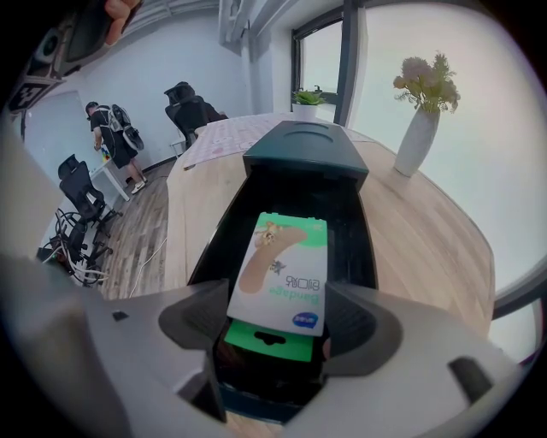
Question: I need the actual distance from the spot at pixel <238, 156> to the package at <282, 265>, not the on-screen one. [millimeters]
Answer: 310 mm.

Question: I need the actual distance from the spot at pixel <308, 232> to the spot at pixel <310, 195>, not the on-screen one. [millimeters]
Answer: 73 mm.

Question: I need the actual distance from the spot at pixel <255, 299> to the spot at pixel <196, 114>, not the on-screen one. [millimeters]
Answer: 1674 mm.

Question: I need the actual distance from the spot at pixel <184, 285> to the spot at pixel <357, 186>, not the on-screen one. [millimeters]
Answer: 230 mm.

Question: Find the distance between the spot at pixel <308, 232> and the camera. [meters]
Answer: 0.110 m.

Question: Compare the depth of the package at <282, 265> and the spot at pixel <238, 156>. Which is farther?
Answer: The spot at pixel <238, 156>.

